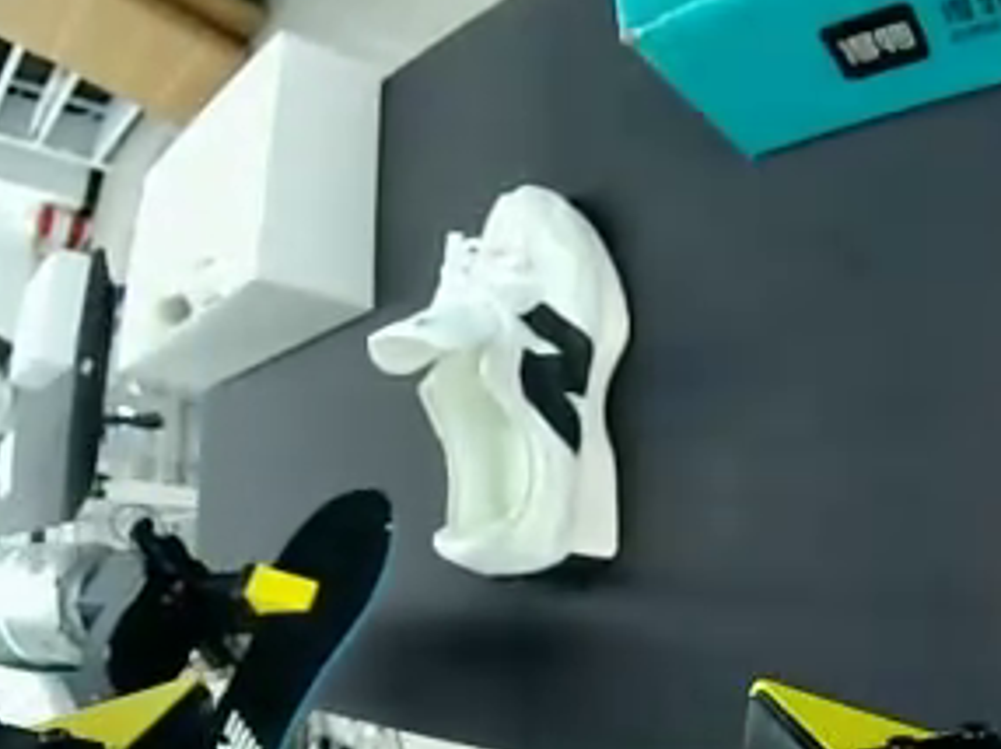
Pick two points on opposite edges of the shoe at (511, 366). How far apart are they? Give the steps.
Actual size: about 23.4 cm
Opposite edges: (469, 238), (574, 553)
Apparent size = sqrt((574 - 469)^2 + (553 - 238)^2) = 332 px
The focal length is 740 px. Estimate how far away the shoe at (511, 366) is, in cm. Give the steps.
Distance = focal length * actual size / apparent size = 740 * 23.4 / 332 = 52.2 cm
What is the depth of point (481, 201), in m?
0.65
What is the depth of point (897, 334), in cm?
38.5
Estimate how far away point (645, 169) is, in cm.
52.8
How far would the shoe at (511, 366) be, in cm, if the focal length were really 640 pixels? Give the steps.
Distance = focal length * actual size / apparent size = 640 * 23.4 / 332 = 45.1 cm
